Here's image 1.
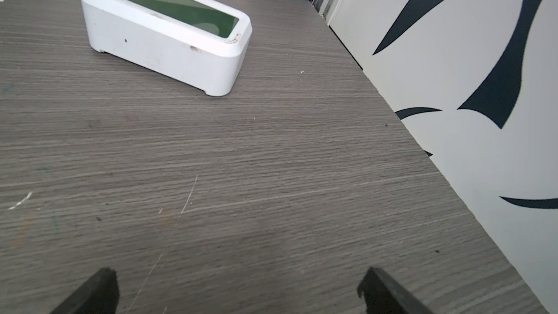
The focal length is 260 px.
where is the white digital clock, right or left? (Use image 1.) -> left
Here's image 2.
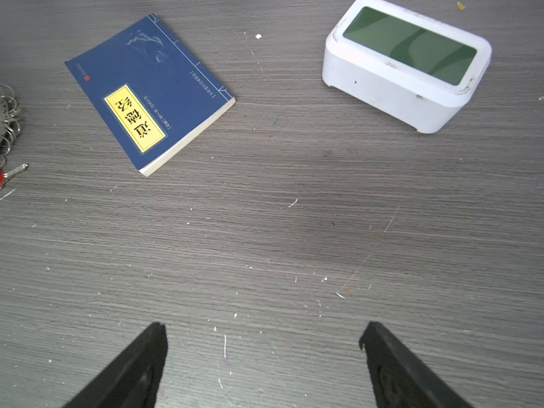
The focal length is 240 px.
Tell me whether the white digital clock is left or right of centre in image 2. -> right
